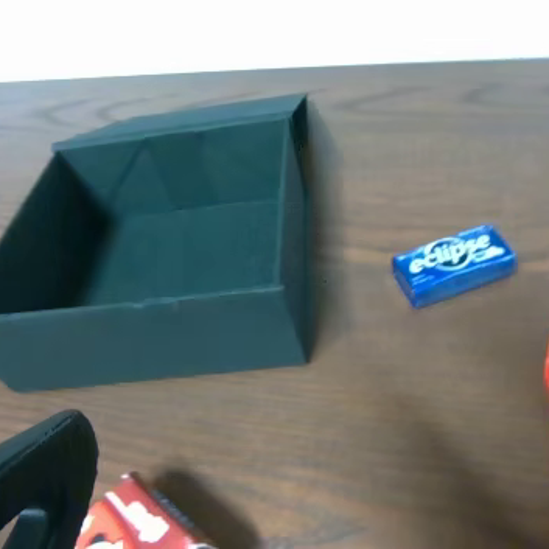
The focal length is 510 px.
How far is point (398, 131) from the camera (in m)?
0.506
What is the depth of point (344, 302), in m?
0.361
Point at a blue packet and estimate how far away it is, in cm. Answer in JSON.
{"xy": [470, 258], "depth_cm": 34.4}
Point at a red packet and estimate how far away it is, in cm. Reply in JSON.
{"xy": [134, 520], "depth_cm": 23.0}
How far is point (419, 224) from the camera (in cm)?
40.8
